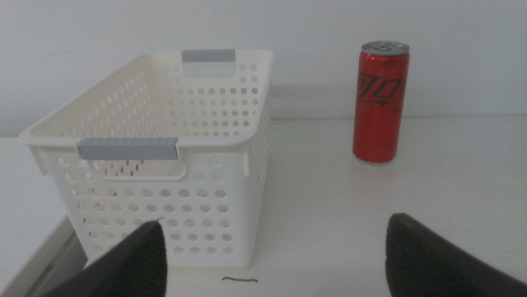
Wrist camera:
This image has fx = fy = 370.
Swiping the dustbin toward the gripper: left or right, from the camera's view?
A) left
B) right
B)
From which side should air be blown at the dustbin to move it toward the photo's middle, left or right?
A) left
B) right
A)
